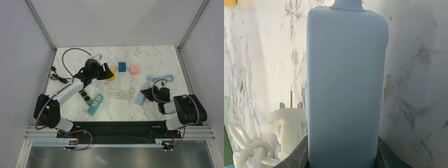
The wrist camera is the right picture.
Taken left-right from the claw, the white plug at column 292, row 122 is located 3.6 cm to the left.
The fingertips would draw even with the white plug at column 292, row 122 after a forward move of 3.1 cm.
